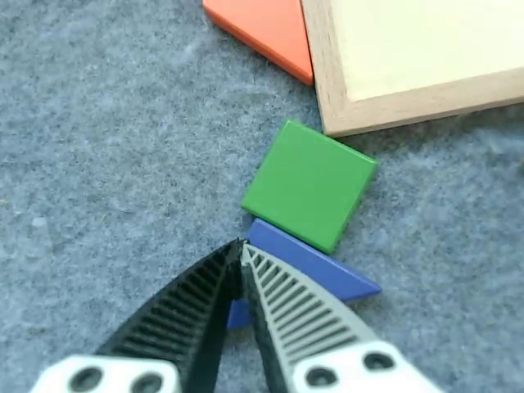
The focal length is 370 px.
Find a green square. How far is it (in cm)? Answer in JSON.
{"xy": [306, 188], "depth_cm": 12.5}
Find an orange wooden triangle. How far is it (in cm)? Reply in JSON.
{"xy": [268, 24], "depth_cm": 13.1}
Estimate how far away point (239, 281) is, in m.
0.119
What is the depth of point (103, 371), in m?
0.072
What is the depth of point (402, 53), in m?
0.131
